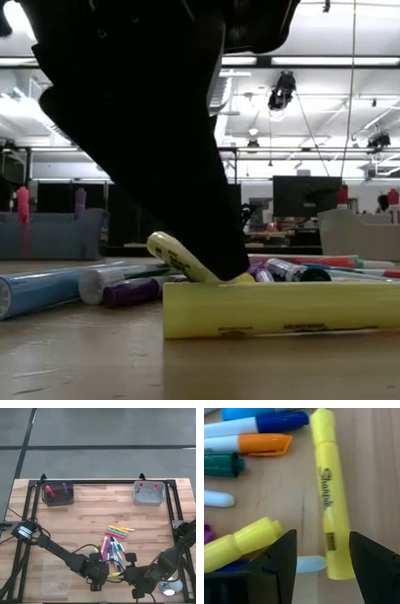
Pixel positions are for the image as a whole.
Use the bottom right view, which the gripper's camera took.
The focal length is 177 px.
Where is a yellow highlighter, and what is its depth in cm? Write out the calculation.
Position in the image: (329, 495)
Endpoints: (320, 495), (344, 492)
Apparent size = √((344 − 320)² + (495 − 492)²) = 24 px
Real size ≈ 1.7 cm
Depth = focal length × real size / apparent size = 177 × 1.7 / 24 = 12.5 cm
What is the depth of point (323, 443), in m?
0.123
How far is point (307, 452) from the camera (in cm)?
13.6
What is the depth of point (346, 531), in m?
0.114
